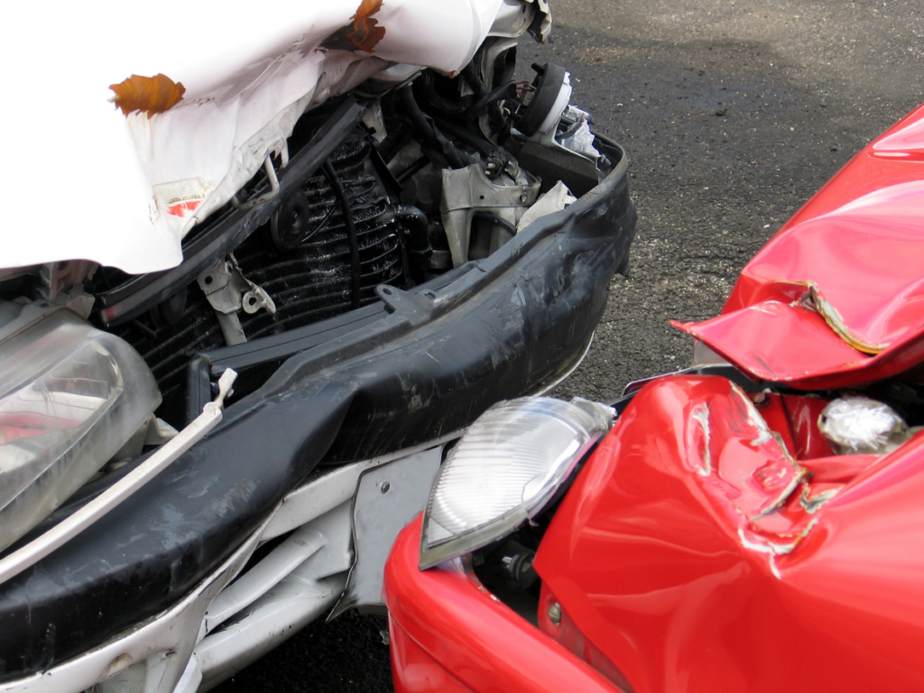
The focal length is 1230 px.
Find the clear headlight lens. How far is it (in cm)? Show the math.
Position in the image: (505, 471)
Edge pixels: (420, 547), (588, 401)
Apparent span = sqrt((588 - 420)**2 + (547 - 401)**2) = 223 px
Physical span ~ 25.3 cm
Distance from the camera = focal length * physical span / apparent span = 1230 * 25.3 / 223 = 139.5 cm
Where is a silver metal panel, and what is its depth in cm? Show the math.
Position in the image: (385, 522)
Edge pixels: (332, 617), (417, 453)
Apparent span = sqrt((417 - 332)**2 + (617 - 453)**2) = 185 px
Physical span ~ 25.1 cm
Distance from the camera = focal length * physical span / apparent span = 1230 * 25.1 / 185 = 166.9 cm
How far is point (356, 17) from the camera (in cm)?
167.4
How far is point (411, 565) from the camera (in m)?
1.405
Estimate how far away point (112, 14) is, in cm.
148.7
